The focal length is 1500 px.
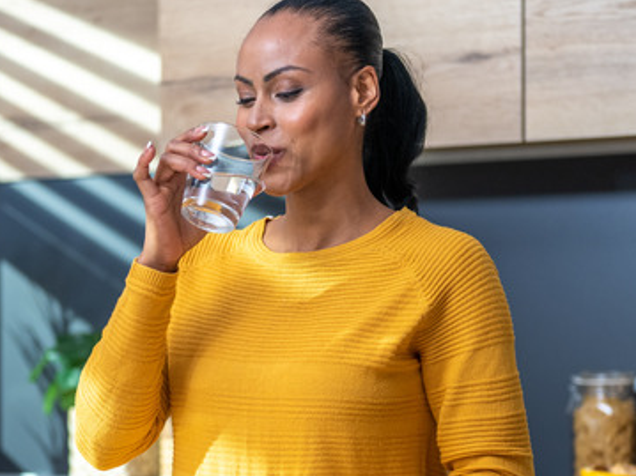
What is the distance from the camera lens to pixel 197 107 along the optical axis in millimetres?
3074

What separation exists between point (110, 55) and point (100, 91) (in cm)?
9

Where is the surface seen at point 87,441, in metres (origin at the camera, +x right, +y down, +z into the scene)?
(-0.29, 0.26, 1.87)

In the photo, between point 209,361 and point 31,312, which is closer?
point 209,361

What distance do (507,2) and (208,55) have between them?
2.09ft

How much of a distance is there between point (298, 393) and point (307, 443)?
0.06 m

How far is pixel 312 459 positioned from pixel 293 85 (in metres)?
0.45

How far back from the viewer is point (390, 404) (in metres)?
1.76

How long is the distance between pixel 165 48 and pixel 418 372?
1.51 metres

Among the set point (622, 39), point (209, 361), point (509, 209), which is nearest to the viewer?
point (209, 361)

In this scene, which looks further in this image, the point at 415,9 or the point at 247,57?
the point at 415,9

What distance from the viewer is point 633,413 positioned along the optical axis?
2.98 m

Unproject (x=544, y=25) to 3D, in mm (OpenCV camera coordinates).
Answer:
(419, -392, 2787)

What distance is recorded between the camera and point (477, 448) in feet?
5.53

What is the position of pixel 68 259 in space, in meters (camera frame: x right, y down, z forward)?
(-0.62, 0.05, 3.70)

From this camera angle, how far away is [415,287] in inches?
70.0

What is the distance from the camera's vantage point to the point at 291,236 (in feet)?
6.27

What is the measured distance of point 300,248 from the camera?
1.90m

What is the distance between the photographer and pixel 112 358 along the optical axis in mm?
1805

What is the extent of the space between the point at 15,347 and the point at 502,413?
7.45ft

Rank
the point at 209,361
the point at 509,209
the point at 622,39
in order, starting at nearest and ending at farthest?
the point at 209,361 < the point at 622,39 < the point at 509,209

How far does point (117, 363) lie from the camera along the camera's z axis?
1799 mm
